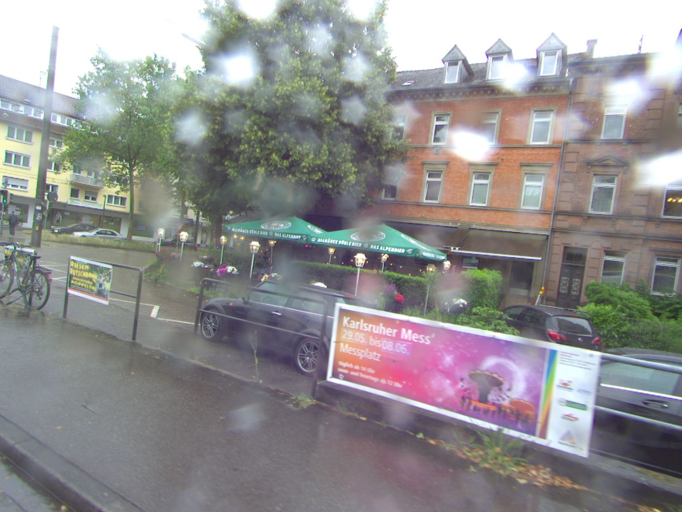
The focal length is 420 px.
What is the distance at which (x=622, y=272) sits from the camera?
2138 centimetres

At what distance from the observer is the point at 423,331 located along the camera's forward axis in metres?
11.5

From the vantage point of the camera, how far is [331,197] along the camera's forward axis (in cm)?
2088

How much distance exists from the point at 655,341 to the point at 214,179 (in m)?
21.6

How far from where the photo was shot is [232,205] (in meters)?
21.6

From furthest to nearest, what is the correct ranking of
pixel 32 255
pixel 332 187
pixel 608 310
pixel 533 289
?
pixel 533 289 → pixel 332 187 → pixel 608 310 → pixel 32 255

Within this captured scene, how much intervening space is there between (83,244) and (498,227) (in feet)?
102

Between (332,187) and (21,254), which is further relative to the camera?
(332,187)

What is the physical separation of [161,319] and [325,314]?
511 cm

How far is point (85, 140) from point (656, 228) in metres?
37.7

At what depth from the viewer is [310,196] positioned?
21.9 meters

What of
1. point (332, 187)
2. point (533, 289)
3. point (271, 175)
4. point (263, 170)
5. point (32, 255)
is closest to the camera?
point (32, 255)

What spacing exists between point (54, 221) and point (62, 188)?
396 centimetres

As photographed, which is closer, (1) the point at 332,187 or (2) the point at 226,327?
(2) the point at 226,327

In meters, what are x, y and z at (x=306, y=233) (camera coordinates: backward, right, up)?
(-15.40, -1.26, 0.78)

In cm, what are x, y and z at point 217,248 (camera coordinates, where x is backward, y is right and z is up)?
(-2753, -813, 43)

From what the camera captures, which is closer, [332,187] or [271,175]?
[332,187]

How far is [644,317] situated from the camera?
18411mm

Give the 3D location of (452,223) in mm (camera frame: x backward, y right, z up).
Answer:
(-25234, 6622, 1868)

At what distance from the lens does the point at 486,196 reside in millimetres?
24531

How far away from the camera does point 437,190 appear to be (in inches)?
1252

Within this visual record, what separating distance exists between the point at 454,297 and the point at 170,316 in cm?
779

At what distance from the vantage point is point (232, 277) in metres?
15.3
